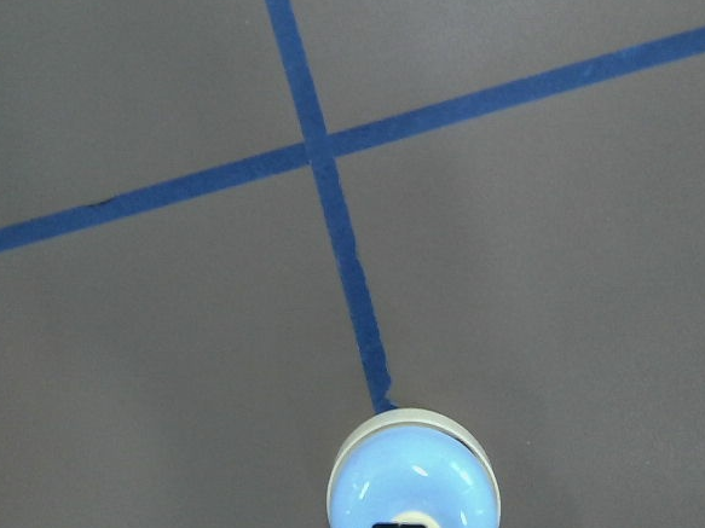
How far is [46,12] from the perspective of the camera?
232mm

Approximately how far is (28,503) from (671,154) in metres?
0.298

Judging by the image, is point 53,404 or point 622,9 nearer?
point 622,9

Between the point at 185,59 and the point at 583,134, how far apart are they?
0.531 ft

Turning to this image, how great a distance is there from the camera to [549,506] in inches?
8.62

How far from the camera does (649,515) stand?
0.216 m

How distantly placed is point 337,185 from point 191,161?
0.061m

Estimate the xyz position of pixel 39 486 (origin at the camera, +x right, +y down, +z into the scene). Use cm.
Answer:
(-13.3, 9.4, 23.8)

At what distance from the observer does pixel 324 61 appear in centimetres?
22.3

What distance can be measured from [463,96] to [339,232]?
0.239 ft

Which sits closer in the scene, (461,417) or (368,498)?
(368,498)

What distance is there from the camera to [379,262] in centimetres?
22.3

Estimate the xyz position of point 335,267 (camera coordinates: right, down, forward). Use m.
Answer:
(-0.007, 0.001, 0.225)

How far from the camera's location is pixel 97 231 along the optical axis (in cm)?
23.3

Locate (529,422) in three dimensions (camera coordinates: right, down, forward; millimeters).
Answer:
(69, 62, 219)

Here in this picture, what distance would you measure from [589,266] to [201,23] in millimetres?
183

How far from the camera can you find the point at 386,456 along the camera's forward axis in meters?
0.197

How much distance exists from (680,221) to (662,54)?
0.064 metres

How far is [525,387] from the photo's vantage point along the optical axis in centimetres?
21.9

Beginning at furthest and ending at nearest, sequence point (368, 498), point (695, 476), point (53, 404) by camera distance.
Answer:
point (53, 404)
point (695, 476)
point (368, 498)

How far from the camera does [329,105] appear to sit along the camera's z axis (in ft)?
0.731

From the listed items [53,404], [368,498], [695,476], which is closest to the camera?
[368,498]

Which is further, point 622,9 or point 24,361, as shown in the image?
point 24,361
